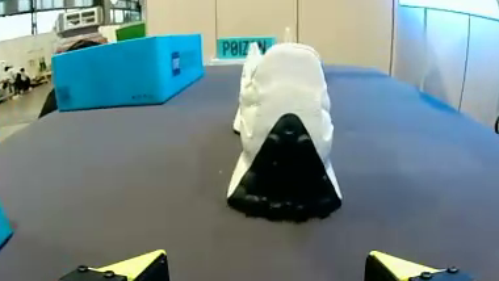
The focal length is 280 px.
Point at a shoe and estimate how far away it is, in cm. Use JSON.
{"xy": [285, 177], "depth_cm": 19.1}
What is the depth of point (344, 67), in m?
1.044
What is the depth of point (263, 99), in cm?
18.2
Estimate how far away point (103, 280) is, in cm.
6.4
